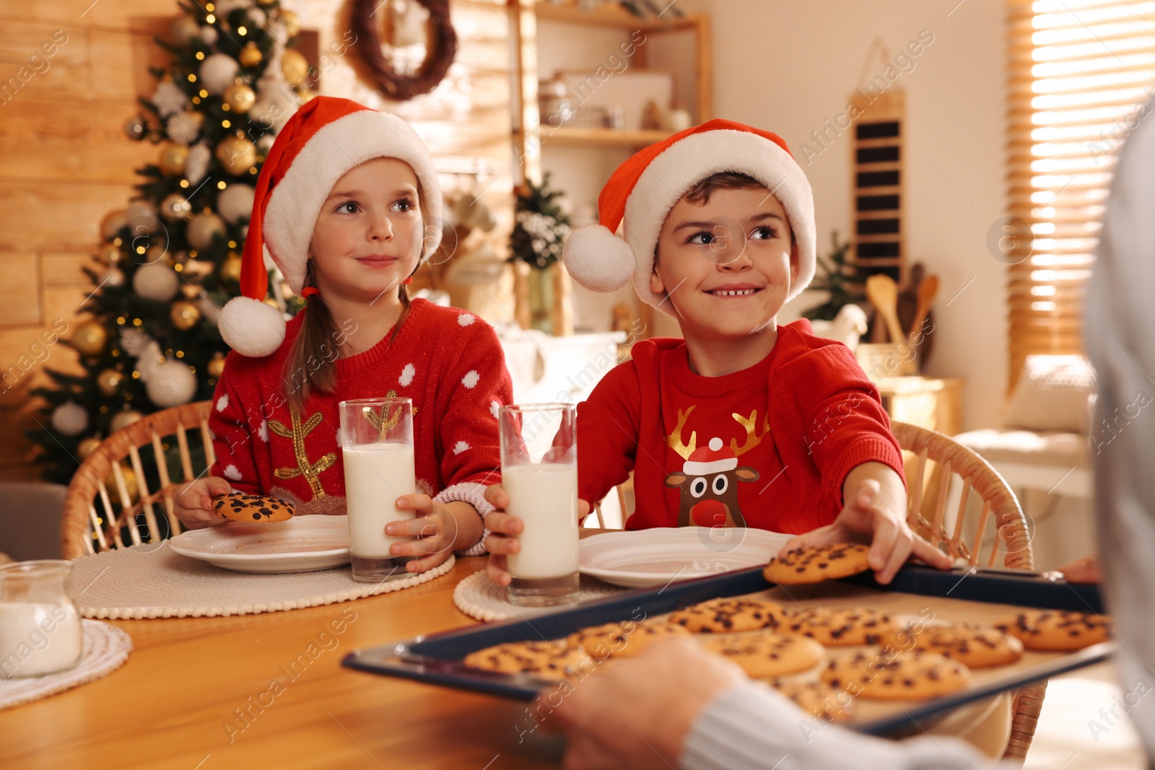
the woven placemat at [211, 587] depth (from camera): 1.4 meters
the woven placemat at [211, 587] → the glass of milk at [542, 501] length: 0.3 meters
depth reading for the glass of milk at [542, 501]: 1.2 meters
